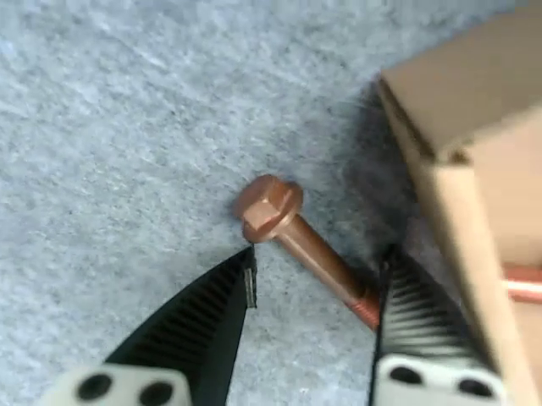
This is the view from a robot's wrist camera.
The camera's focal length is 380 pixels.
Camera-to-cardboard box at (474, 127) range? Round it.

about 2 inches

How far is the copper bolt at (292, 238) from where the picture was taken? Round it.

about 4 inches

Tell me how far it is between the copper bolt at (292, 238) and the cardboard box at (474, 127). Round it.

about 2 inches

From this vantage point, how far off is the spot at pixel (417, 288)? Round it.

about 4 inches

